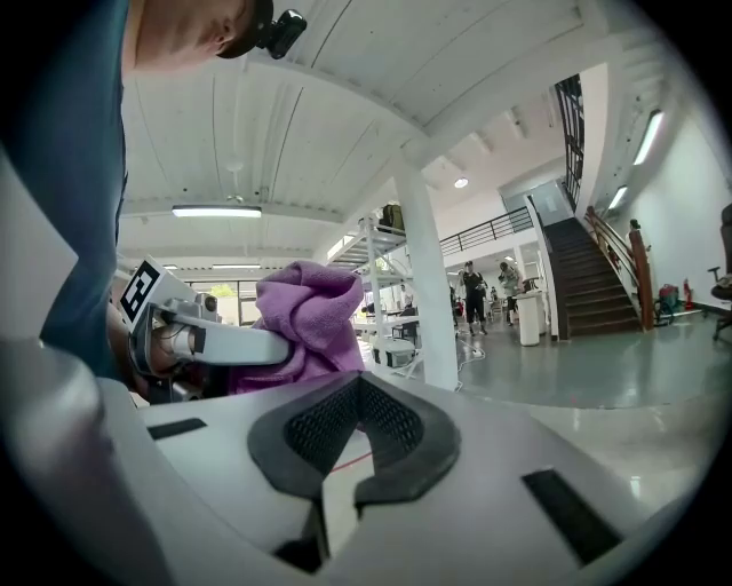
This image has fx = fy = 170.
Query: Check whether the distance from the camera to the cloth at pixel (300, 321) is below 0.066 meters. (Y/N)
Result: N.
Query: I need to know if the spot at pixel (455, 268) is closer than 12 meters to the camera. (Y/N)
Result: Y.
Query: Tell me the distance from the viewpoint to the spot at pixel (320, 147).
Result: 1.51 meters.
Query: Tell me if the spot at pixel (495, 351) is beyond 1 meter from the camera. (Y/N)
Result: Y.
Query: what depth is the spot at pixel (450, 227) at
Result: 6.90 meters.
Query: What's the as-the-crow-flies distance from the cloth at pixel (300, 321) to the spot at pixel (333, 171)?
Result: 2.34 meters.
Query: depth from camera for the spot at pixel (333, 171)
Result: 1.90 meters.
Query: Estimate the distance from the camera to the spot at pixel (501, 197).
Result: 5.07 meters.
